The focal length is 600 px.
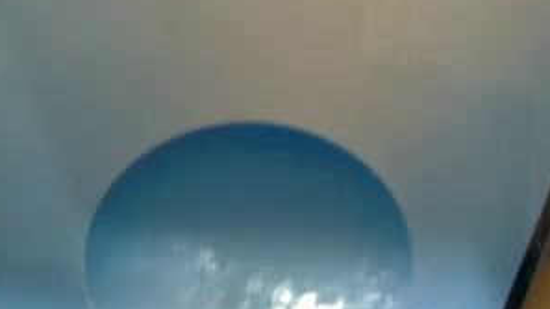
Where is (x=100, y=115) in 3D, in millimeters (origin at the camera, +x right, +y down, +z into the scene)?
(-21, -5, 72)

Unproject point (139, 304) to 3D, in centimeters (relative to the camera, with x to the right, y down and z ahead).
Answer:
(-1.9, 2.1, 8.2)

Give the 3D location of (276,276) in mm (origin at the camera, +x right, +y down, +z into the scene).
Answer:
(0, 17, 82)

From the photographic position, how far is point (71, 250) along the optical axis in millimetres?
79

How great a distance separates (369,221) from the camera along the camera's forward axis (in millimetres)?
79

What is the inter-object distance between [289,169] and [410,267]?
0.022 meters

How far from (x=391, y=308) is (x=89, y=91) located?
0.164 feet

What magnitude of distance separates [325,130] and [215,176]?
0.015m

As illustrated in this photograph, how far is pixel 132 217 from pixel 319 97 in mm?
28

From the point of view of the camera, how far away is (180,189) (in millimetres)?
76

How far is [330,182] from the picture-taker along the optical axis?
0.253 feet

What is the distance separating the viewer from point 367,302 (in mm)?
84

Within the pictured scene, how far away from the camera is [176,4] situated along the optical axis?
6.8cm

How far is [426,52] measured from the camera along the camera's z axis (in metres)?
0.072

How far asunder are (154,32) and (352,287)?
4.3cm

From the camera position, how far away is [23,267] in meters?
0.080

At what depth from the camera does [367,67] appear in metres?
0.072
